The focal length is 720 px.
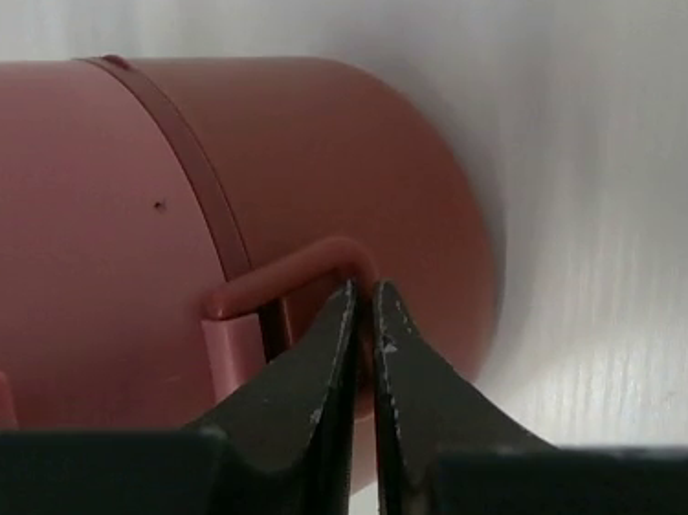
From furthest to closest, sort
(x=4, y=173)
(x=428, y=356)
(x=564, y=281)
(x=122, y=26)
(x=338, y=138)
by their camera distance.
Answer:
(x=122, y=26) > (x=564, y=281) > (x=338, y=138) > (x=4, y=173) > (x=428, y=356)

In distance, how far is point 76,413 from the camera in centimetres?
12.0

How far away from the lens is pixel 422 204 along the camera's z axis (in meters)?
0.19

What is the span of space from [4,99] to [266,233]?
0.06 meters

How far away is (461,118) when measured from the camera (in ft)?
0.72

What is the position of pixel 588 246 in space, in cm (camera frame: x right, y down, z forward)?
(6.7, -0.3, 19.5)

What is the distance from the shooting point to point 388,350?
0.346ft

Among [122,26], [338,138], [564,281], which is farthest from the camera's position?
[122,26]

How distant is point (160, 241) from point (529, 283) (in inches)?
4.73

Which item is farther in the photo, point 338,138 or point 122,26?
point 122,26

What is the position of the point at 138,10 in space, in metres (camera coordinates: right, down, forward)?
(-0.104, -0.125, 0.357)

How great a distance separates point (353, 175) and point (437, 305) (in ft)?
0.14

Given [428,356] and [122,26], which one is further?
[122,26]

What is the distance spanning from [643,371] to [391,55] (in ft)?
0.41

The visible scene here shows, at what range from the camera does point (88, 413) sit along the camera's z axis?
0.12m

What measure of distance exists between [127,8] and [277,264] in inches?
10.97

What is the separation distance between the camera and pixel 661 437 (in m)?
0.19

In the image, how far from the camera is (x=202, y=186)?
0.14m

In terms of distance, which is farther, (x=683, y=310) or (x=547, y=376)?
(x=547, y=376)

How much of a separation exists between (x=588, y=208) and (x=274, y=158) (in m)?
0.09

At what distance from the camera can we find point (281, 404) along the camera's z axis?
0.09 m

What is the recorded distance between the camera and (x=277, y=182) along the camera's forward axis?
15.4 cm

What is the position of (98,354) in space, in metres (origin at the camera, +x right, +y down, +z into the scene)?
(-0.040, 0.016, 0.122)
